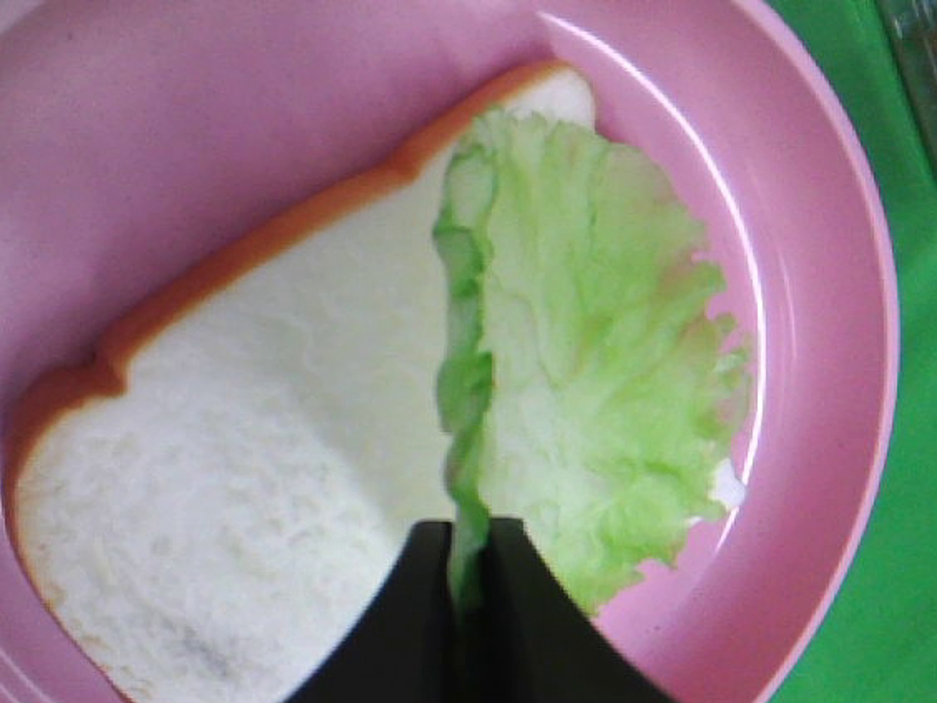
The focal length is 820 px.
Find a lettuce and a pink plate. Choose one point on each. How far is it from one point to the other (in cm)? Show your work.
Lettuce: pixel (592, 386), depth ≈ 15.7 cm
Pink plate: pixel (117, 137), depth ≈ 13.8 cm
Offset in the image plane ≈ 9.3 cm
Depth offset = 15.7 - 13.8 = 1.9 cm
Straight-line distance = sqrt(offset in the image plane^2 + depth offset^2) = sqrt(9.3^2 + 1.9^2) = 9.5 cm
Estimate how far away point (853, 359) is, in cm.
18.4
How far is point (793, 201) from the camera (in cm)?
17.3
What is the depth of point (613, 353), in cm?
15.8
